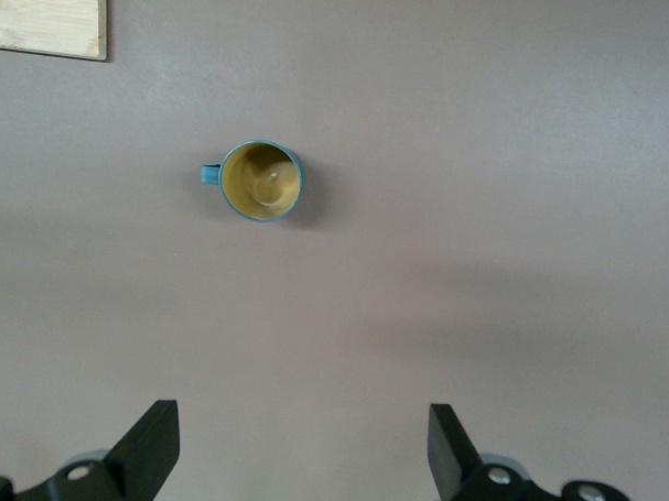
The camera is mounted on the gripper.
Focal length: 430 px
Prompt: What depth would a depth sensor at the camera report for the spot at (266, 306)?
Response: Approximately 55.8 centimeters

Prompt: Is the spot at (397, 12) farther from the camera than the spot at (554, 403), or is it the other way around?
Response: The spot at (554, 403)

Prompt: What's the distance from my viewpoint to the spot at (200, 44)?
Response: Approximately 48.9 centimeters

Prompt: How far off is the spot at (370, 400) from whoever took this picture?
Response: Approximately 58.7 centimeters

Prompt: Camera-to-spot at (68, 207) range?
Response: Approximately 53.3 centimeters

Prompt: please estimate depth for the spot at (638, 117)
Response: Approximately 49.9 centimeters

